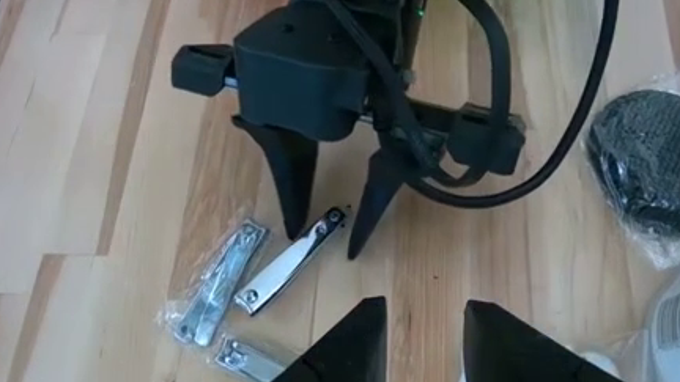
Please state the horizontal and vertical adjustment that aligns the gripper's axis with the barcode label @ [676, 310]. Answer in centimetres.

Right 12.7 centimetres, then down 6.2 centimetres.

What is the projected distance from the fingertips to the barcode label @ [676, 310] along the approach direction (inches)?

About 4.4 inches.

